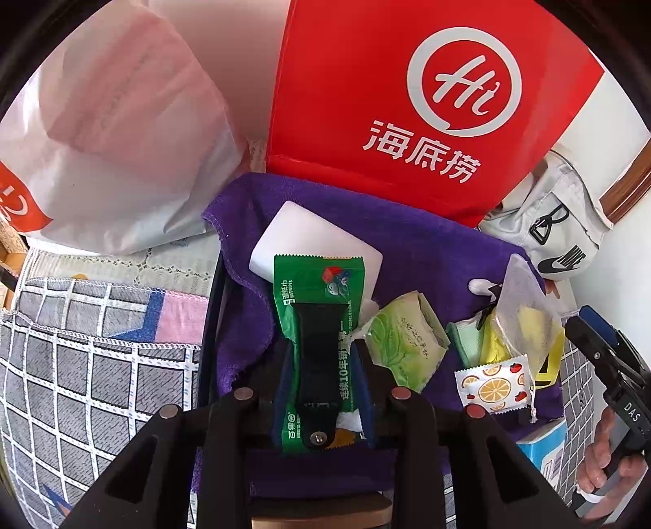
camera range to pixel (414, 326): 149 millimetres.
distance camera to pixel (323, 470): 122 millimetres.
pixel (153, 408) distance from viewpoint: 120 millimetres.
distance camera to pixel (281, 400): 82 millimetres.
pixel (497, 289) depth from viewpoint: 174 millimetres.
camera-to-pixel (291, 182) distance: 177 millimetres.
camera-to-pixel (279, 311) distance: 137 millimetres.
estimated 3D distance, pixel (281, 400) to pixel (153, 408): 109 millimetres.
